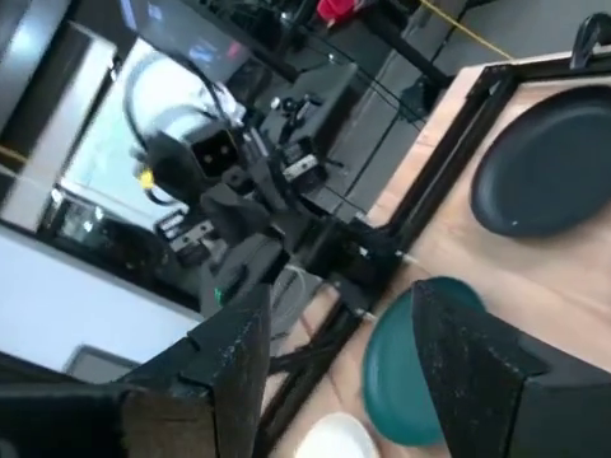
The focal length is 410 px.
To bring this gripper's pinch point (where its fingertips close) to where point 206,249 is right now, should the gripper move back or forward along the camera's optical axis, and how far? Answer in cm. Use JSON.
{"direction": "forward", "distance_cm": 31.0}

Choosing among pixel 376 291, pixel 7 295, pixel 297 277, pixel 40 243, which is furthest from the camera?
pixel 40 243

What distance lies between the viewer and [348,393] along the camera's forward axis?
0.597 meters

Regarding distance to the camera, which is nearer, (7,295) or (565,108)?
(565,108)

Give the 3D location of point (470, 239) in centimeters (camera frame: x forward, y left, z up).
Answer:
(54.4, -21.7, -1.4)

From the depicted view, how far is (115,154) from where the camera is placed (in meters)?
3.078

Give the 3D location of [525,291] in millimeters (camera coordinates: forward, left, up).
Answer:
(437, -233, -67)

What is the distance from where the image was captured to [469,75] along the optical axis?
74.8 centimetres

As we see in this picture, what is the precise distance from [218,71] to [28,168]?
283.9cm

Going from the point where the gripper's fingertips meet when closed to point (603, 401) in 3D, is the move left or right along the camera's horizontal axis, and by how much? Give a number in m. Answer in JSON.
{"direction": "right", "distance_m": 0.023}

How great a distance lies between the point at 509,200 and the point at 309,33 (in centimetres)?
314.1

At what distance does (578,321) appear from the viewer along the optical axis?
375 millimetres

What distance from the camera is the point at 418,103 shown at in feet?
8.694

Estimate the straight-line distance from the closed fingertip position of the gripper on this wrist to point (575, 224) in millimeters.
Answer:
411

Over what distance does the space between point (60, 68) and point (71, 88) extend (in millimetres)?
155

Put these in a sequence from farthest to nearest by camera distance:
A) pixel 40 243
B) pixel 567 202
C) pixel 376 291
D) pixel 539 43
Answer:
pixel 40 243, pixel 539 43, pixel 376 291, pixel 567 202

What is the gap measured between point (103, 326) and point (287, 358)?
3.100 m

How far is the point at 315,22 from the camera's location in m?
3.260

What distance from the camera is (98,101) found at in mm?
3167

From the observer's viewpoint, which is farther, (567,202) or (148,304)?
(148,304)

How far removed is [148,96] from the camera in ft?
9.801

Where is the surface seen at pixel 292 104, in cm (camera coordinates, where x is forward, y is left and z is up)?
(107.8, 3.5, 32.4)

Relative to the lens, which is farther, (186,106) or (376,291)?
(186,106)

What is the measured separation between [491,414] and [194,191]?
17.07 inches

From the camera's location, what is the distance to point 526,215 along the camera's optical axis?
47.7cm

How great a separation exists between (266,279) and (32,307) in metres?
2.895

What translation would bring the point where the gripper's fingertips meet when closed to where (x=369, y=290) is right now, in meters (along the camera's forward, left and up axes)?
(0.532, -0.090, -0.077)
